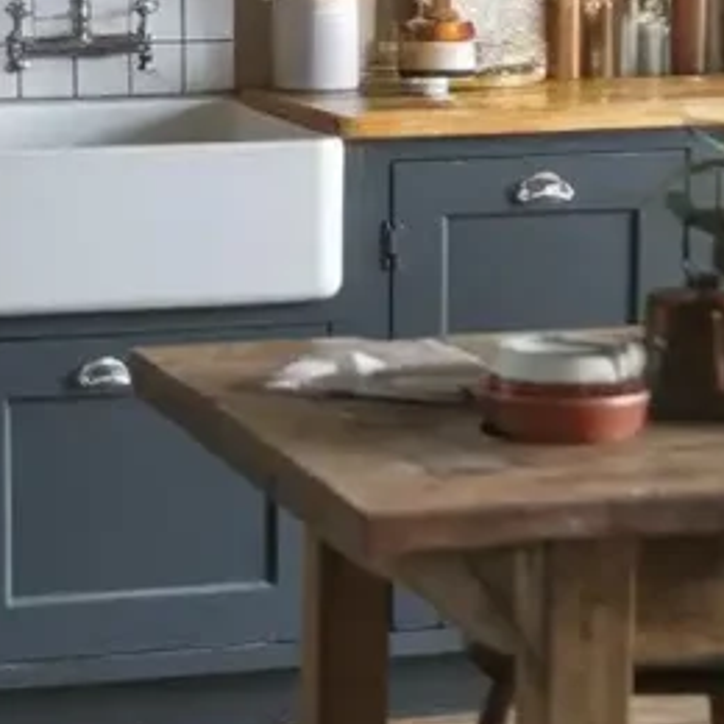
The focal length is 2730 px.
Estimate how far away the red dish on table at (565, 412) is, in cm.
242.8
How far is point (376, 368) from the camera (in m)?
2.693
